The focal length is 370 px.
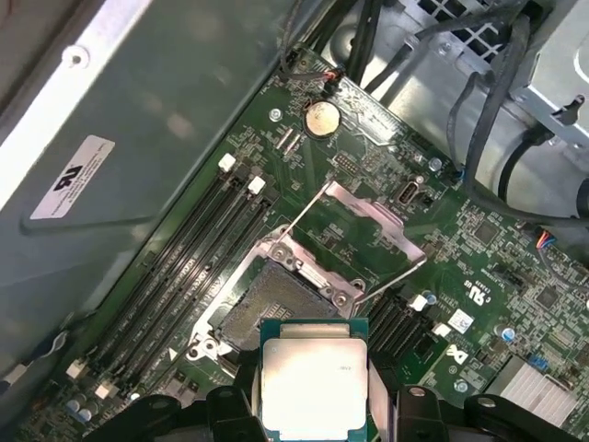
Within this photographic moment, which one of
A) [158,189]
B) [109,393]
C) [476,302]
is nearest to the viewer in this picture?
[158,189]

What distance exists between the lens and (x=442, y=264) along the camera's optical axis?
22.8cm

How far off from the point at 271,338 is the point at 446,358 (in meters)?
0.145

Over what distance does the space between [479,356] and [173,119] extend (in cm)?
22.6

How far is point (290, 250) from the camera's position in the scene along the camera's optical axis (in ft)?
0.714

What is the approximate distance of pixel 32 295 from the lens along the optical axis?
0.455 feet

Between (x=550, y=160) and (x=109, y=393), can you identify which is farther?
(x=550, y=160)

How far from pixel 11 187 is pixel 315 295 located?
0.173m

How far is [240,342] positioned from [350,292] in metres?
0.074

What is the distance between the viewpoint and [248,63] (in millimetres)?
176

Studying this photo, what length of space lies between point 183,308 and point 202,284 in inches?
0.76

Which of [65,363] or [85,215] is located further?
[65,363]

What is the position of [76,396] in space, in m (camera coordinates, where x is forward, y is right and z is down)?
(0.226, -0.137, 0.107)

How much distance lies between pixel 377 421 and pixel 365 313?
10.6 centimetres

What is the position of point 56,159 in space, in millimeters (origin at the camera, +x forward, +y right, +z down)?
(96, -63, -17)

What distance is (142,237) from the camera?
0.697 ft

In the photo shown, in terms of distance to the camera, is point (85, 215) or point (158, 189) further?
point (158, 189)

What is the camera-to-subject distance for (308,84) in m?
0.218

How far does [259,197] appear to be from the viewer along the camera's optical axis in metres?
0.218

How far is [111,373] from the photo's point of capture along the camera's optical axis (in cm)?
21.7

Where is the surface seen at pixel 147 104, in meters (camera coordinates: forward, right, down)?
(0.117, -0.047, -0.039)

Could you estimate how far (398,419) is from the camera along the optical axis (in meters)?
0.092

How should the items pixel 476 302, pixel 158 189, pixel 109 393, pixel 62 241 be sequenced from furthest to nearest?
pixel 476 302
pixel 109 393
pixel 158 189
pixel 62 241
